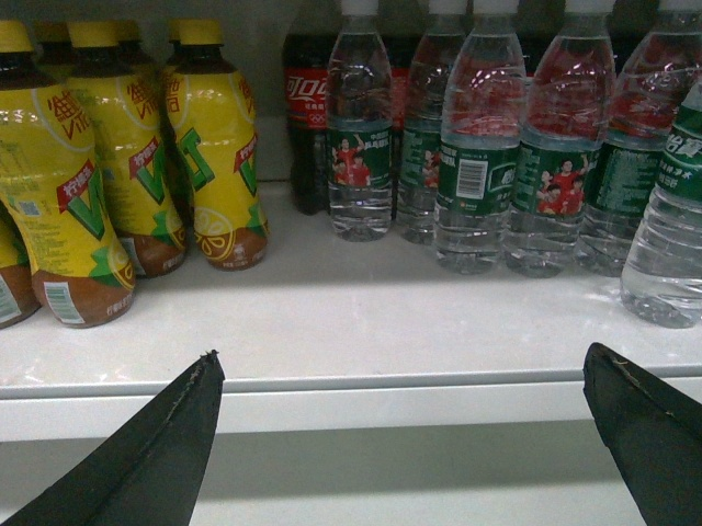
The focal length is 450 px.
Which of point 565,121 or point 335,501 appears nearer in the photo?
point 565,121

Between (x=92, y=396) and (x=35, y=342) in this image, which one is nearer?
(x=92, y=396)

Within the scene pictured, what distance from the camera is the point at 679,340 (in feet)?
1.05

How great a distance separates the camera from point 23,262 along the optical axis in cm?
32.7

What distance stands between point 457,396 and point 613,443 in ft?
0.67

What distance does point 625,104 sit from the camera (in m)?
0.33

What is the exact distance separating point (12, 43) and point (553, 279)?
0.42m

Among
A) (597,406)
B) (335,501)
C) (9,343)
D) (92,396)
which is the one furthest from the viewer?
(335,501)

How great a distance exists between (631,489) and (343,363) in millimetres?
225

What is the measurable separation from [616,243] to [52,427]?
1.465ft

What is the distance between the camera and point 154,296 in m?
0.37

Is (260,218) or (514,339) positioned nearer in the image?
(514,339)

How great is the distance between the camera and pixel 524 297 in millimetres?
369

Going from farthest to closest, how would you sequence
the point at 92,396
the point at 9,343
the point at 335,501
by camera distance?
the point at 335,501
the point at 9,343
the point at 92,396

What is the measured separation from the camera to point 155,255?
0.38 m

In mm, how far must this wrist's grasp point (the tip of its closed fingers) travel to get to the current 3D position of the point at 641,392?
47

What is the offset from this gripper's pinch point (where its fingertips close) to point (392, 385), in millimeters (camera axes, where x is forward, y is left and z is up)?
(192, -12, -50)

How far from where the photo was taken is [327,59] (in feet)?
1.37

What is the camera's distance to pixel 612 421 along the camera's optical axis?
0.09 meters

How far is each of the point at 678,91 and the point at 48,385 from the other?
47.5 cm

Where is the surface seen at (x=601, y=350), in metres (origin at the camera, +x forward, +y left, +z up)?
(0.095, -0.052, -0.016)

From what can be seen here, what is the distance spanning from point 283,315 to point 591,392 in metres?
0.28

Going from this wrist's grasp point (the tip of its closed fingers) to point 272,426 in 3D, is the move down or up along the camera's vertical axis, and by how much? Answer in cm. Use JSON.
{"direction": "down", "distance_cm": 7.6}

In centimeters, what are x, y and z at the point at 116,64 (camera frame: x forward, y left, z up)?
(32.3, 18.1, 15.8)

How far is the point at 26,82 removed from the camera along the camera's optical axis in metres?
0.26

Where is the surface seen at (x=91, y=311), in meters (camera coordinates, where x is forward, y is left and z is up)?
(0.322, 0.198, -0.026)

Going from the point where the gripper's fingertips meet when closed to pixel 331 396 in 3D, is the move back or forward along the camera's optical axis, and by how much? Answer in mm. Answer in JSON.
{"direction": "forward", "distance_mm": 185}
